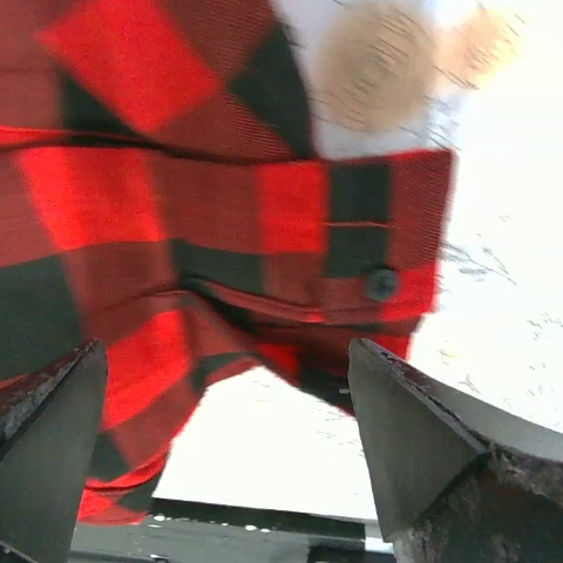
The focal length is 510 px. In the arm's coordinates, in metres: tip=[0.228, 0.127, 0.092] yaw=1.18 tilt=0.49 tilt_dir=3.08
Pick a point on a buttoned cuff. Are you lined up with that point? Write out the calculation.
Buttoned cuff: pixel (360, 252)
Spot straight below the gripper: (243, 301)
Error right in the image ≈ 0.039 m
Error up in the image ≈ 0.020 m
Image right, in the arm's axes = (cos(yaw), sin(yaw)) = (cos(1.18), sin(1.18)) = (0.381, 0.925)
Image up, in the arm's axes = (-sin(yaw), cos(yaw)) = (-0.925, 0.381)
Move = error right · image right + error up · image up = 0.039 · (0.381, 0.925) + 0.020 · (-0.925, 0.381) = (-0.004, 0.044) m
New position = tip + move = (0.228, 0.127) + (-0.004, 0.044) = (0.224, 0.171) m
Length of the move = √((-0.004)² + 0.044²) = 0.044 m
Lined up (within 0.02 m)? 0.044 ≥ 0.02, so no
